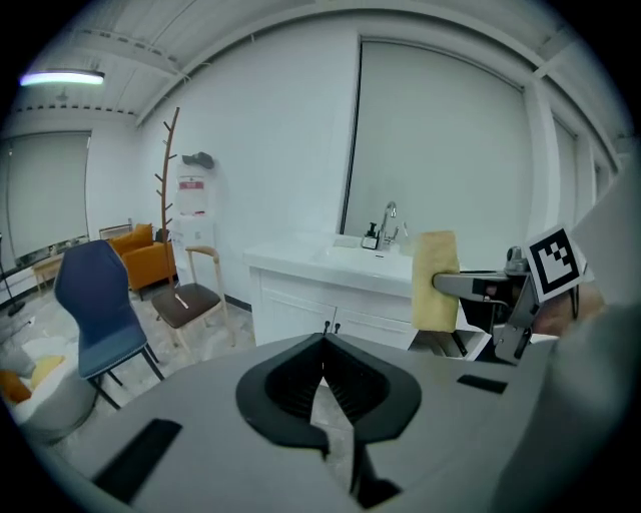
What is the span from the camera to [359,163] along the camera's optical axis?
2.918 ft

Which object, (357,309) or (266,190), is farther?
(266,190)

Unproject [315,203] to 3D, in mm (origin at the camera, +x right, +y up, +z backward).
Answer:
(-26, 325, -889)

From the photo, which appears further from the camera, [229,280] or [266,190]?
[229,280]

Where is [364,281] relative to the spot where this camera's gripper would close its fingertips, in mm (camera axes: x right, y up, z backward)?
(118, -15, -310)

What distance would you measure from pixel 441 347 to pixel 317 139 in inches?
50.55

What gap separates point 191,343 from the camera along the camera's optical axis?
0.83 meters

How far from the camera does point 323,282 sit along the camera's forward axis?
483 millimetres

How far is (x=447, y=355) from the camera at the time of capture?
463mm

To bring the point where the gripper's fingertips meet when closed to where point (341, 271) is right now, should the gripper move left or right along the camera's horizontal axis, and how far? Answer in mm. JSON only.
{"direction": "right", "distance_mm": 52}

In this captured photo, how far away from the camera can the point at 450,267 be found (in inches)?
7.05

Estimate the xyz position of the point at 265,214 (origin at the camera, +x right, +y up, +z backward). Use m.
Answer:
(-0.379, 0.295, -0.998)

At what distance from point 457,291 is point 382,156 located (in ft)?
3.28

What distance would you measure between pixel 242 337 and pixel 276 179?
3.875 ft

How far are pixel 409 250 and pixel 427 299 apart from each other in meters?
0.67

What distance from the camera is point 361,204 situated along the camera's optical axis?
956 mm

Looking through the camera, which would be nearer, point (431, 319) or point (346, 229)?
point (431, 319)

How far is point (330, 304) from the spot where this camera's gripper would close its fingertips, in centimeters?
40.6

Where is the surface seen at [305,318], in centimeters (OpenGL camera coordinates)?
(-5.4, -23.2, -54.6)

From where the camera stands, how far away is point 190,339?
2.819 ft

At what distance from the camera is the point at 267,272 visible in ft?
1.73

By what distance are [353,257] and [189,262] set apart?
1070 mm

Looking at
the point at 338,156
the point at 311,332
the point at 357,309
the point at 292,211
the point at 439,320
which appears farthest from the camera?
the point at 292,211

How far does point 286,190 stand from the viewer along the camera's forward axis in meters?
0.92

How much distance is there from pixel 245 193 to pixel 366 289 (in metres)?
1.05

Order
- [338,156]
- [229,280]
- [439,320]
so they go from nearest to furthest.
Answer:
[439,320], [338,156], [229,280]

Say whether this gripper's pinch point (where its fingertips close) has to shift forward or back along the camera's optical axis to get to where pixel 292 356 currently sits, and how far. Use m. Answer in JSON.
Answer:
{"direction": "back", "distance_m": 0.037}
